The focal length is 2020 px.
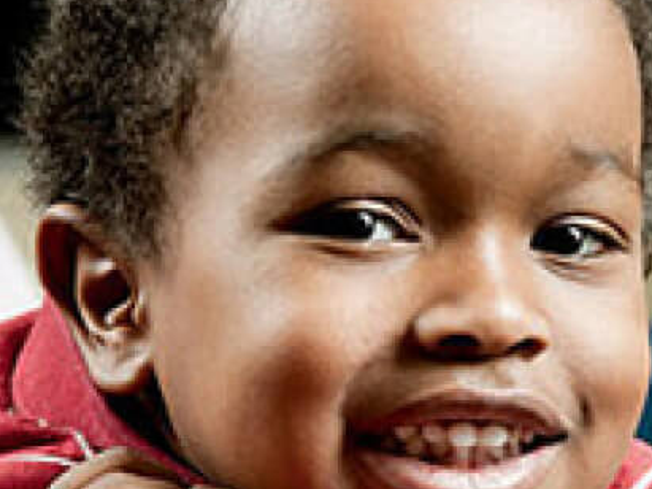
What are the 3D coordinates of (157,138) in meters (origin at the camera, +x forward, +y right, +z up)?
(0.71, -0.06, 0.04)

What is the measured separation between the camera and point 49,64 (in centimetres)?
79

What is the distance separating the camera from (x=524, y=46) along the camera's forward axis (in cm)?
65

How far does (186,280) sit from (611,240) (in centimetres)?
15

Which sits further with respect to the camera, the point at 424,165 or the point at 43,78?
the point at 43,78

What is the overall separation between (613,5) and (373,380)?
0.16 m

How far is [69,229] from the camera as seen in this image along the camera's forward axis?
0.75 m

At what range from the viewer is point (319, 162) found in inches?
25.6

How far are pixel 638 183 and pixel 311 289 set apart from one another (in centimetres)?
14

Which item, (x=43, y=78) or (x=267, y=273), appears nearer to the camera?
(x=267, y=273)

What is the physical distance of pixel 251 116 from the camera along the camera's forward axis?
0.67 meters

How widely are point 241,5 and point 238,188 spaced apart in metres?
0.06

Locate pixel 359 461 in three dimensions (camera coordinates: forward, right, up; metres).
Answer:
(0.66, 0.01, -0.07)

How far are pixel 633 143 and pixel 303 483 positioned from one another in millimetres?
166

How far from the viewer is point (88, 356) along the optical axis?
740 millimetres

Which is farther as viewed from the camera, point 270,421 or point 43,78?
point 43,78

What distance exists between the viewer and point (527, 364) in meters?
0.66

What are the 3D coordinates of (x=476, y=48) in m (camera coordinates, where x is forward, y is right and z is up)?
(0.65, 0.05, 0.06)

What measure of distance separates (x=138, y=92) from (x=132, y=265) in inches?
2.4

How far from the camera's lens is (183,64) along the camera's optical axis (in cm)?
70

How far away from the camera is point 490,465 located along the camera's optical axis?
0.67m
